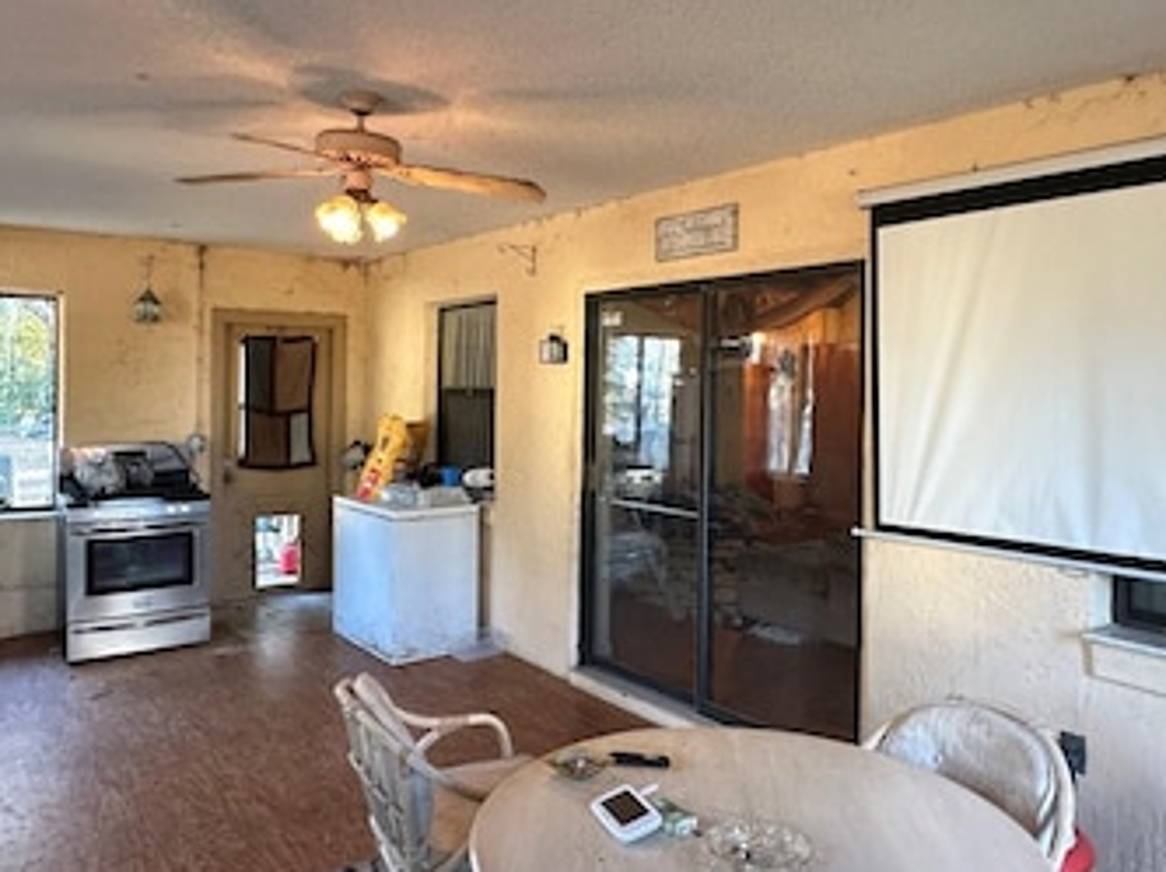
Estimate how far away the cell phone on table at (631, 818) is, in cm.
184.4
